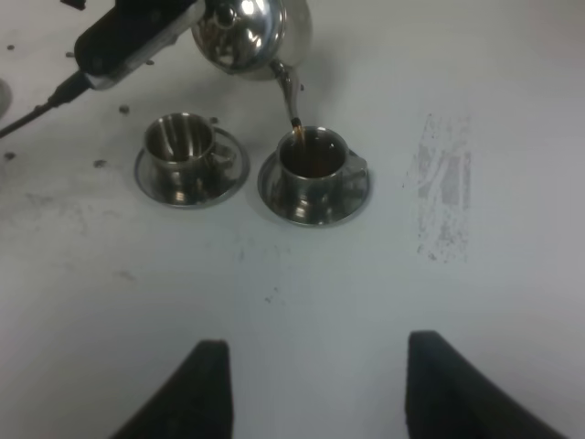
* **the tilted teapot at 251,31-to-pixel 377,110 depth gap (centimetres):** 16
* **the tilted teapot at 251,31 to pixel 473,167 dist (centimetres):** 23
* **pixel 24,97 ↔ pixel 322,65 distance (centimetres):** 29
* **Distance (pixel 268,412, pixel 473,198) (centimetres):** 24
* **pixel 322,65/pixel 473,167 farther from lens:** pixel 322,65
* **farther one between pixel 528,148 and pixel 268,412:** pixel 528,148
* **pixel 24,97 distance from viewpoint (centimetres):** 53
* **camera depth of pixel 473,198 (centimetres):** 46
